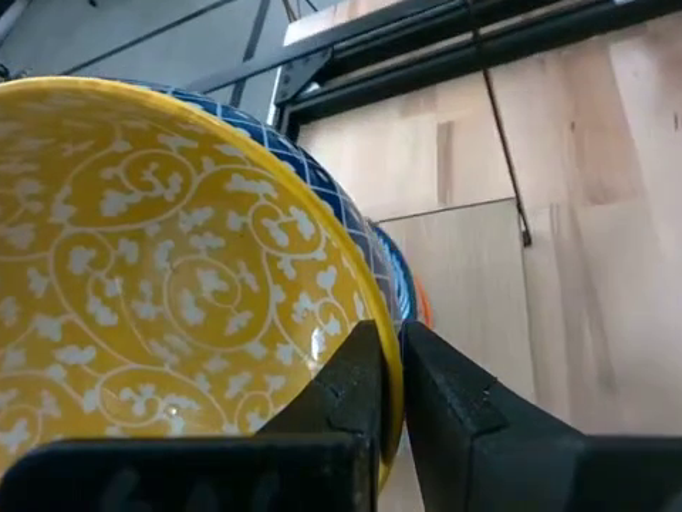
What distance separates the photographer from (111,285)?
0.147m

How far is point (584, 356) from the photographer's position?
249 millimetres

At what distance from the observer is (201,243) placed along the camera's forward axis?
5.63 inches

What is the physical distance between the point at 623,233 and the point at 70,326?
0.284 m

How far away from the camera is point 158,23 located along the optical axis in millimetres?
3047

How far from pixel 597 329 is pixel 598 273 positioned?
0.112 ft

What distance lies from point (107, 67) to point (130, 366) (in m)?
3.561

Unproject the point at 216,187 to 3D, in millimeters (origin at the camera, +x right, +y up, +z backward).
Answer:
(-35, 19, -129)

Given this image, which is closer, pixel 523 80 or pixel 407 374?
pixel 407 374

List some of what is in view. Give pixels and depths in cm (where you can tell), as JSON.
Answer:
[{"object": "stacked bowls", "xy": [405, 290]}, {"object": "bowl", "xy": [134, 256], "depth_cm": 14.6}]

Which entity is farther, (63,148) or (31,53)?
(31,53)

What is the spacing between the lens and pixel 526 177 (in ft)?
1.038

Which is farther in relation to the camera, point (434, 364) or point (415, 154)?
point (415, 154)

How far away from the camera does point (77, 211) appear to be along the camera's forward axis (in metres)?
0.136

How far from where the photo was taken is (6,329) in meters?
0.138

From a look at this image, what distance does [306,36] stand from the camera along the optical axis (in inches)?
20.54

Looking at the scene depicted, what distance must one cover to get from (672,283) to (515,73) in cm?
20.5

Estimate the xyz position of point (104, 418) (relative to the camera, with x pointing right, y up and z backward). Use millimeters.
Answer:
(-74, -51, -144)
